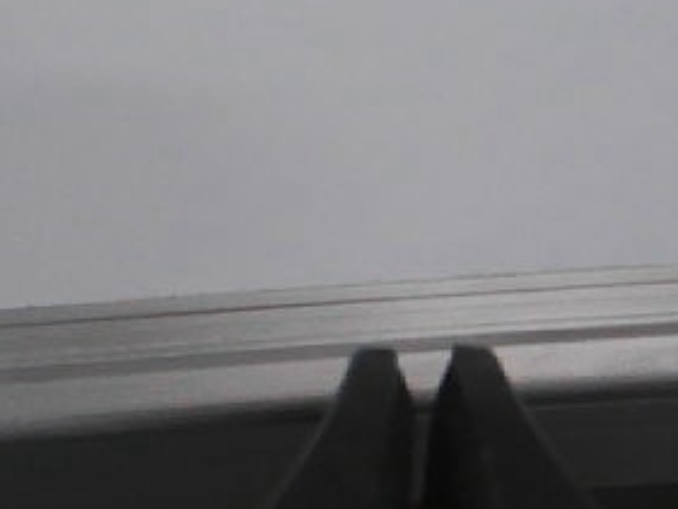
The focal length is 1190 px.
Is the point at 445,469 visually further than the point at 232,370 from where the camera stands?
No

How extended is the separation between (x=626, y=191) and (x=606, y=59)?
2.3cm

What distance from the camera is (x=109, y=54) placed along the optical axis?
19.8 centimetres

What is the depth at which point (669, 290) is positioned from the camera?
0.625 ft

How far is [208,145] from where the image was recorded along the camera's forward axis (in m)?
0.197

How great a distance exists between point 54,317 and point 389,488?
4.35 inches

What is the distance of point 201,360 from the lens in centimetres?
18.4

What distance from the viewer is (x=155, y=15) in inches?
7.83

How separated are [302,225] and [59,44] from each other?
50 millimetres

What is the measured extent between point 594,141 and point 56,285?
0.298 ft

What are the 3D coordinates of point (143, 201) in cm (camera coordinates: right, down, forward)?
(-3.2, -0.9, 19.6)

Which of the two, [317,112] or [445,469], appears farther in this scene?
[317,112]

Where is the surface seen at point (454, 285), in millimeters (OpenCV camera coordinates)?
(19, 5, 192)

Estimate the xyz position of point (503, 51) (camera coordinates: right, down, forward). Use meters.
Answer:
(0.028, -0.034, 0.199)

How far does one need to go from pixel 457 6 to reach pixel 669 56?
0.038 metres

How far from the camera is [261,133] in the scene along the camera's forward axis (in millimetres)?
198

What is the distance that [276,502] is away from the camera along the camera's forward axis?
8.7cm

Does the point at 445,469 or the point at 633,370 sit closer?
the point at 445,469

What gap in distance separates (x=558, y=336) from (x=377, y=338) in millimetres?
28

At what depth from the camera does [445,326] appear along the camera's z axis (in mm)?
187

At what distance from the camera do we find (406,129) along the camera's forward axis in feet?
0.650
